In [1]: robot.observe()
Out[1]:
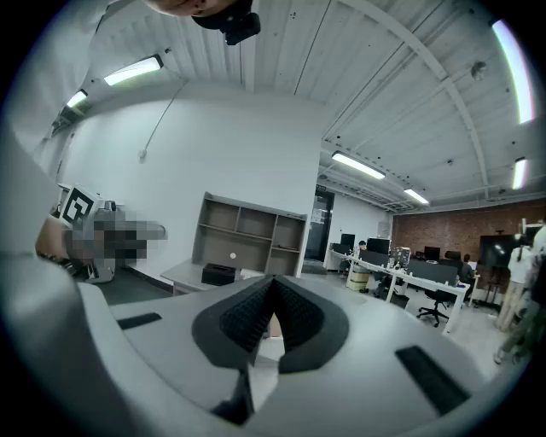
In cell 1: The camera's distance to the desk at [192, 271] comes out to 2.6 ft.
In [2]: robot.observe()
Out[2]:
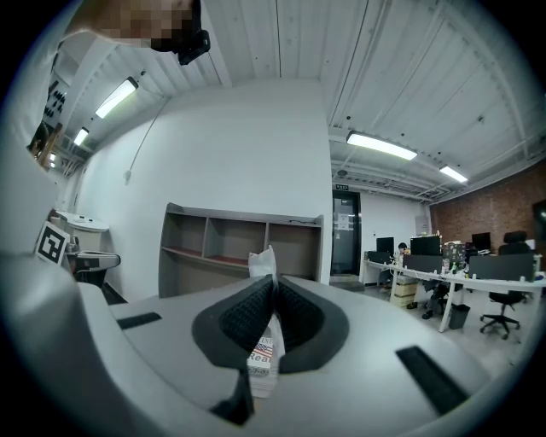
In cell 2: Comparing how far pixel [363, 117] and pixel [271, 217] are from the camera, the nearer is pixel [271, 217].
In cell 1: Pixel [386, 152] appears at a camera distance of 6.3 ft.
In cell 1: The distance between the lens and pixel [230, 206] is 3.6 ft.
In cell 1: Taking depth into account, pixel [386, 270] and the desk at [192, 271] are 9.7 ft apart.
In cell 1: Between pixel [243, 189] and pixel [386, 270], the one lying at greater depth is pixel [386, 270].
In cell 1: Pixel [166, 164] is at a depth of 3.3 ft.
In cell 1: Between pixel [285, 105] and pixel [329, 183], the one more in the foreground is pixel [285, 105].
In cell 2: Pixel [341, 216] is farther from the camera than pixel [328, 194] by 9.3 ft.
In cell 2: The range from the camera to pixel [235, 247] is 2.3 ft.
